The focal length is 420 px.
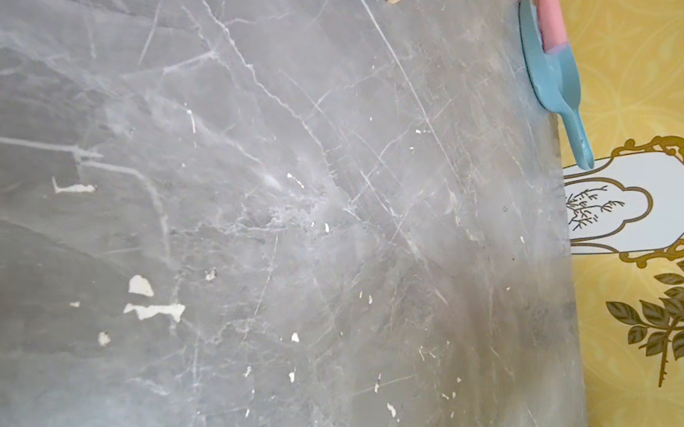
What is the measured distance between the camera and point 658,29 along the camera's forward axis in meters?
0.63

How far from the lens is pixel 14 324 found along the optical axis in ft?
0.39

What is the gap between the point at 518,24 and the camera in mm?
546

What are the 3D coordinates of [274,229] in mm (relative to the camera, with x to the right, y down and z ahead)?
(-34, 8, 208)

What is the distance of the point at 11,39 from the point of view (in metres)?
0.13

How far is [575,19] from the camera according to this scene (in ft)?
2.26

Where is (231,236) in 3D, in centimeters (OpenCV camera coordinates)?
(-5.1, 1.0, 18.7)

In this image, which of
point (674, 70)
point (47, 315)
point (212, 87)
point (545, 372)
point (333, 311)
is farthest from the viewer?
point (674, 70)

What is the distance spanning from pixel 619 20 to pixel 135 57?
0.70 m

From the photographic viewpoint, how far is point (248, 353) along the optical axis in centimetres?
18.4

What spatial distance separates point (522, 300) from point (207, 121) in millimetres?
378

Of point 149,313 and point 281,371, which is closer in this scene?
point 149,313

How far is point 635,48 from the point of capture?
2.105 feet

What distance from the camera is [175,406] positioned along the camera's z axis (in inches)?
6.06

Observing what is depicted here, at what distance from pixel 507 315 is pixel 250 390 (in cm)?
30.8

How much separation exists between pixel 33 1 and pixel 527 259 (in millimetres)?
469

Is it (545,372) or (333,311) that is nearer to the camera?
(333,311)

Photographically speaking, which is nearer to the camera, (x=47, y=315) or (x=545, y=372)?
(x=47, y=315)

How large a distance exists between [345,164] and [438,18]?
19.2 centimetres

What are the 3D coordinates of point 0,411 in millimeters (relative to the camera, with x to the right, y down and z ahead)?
(-103, 56, 113)

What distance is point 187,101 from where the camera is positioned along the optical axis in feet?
0.59

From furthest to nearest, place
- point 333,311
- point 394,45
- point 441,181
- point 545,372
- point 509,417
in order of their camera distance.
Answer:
1. point 545,372
2. point 509,417
3. point 441,181
4. point 394,45
5. point 333,311

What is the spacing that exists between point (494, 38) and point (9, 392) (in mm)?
496
